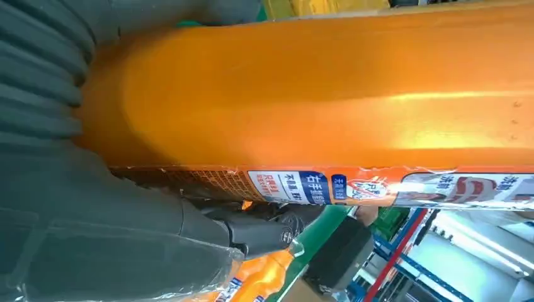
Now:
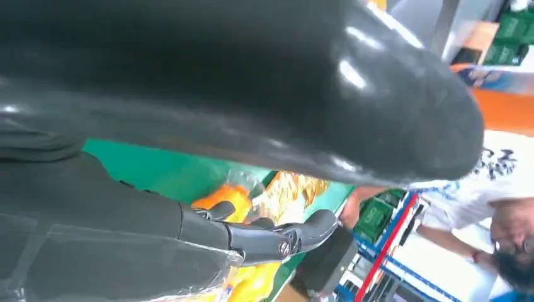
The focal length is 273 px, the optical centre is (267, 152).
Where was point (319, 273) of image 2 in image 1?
[333, 269]
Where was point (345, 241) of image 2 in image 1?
[361, 238]
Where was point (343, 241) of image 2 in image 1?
[359, 238]
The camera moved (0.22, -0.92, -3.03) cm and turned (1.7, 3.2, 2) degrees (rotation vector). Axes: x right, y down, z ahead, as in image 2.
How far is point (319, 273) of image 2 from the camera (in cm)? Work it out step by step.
Same point in image 1: (333, 269)
Lens distortion: small
Corrected for the turn = (333, 269) rotated by (-1.7, -3.2, -2) degrees = (322, 275)
Disparity in x = 322 − 319 = 3 px, too small to triangulate
Depth by eye ≈ 81.5 cm
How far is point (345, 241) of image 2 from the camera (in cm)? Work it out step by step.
Same point in image 1: (361, 238)
Lens distortion: small
Corrected for the turn = (361, 238) rotated by (-1.7, -3.2, -2) degrees = (348, 242)
Disparity in x = 348 − 345 = 3 px, too small to triangulate
Depth by eye ≈ 83.7 cm
